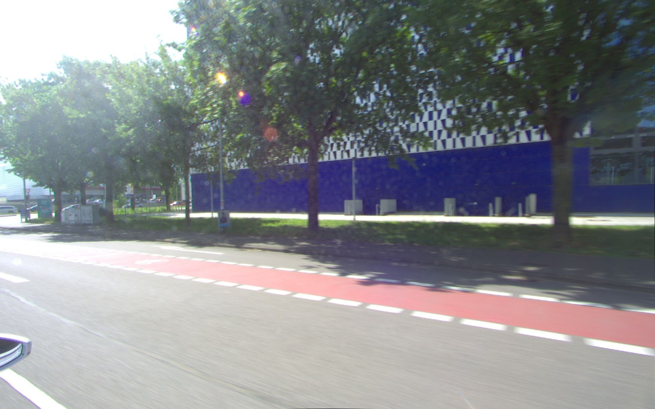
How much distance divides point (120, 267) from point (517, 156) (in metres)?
24.6

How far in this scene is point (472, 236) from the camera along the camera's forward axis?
47.0ft

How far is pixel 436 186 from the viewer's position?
26752mm

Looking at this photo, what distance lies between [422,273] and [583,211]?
19.8 m

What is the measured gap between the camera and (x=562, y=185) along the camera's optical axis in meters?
10.8

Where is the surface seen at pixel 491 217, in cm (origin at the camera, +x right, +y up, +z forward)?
(1058, -43, 2168)

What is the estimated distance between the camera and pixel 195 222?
2513cm

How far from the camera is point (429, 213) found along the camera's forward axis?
88.6 feet

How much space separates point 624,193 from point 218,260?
24122mm

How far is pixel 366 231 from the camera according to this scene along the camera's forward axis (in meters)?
17.0

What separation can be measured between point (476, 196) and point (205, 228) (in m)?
19.4

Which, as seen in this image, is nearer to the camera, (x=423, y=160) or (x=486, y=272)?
(x=486, y=272)

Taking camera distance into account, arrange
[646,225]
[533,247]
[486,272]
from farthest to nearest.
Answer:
[646,225], [533,247], [486,272]

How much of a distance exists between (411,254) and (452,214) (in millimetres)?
15223

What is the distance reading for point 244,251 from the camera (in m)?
12.5

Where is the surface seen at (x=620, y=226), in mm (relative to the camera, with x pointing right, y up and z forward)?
(12871, -675, 14746)

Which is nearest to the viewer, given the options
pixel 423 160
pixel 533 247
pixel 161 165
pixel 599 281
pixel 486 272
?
pixel 599 281

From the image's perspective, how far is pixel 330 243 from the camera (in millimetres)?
13805

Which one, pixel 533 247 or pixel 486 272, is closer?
pixel 486 272

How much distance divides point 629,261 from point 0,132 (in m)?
40.5

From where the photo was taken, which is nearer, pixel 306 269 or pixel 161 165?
pixel 306 269

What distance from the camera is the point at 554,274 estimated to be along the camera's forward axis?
751 cm

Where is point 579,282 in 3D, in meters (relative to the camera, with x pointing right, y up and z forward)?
(5.27, -1.45, 7.01)
